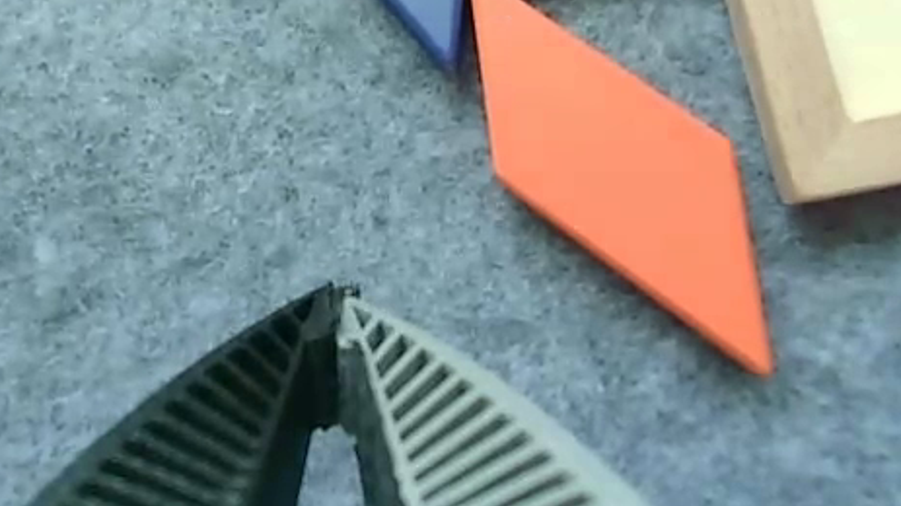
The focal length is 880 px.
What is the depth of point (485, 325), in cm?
14.2
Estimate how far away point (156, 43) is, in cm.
16.1
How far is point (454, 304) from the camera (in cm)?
14.3
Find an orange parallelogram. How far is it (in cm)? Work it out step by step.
Location: (592, 146)
Opposite edges: (572, 239), (675, 101)
Size in pixels = √((675 − 572)² + (239 − 101)²) = 172 px
Real size ≈ 2.6 cm
Distance from the camera = focal length × real size ÷ size in pixels = 880 × 2.6 ÷ 172 = 13.3 cm
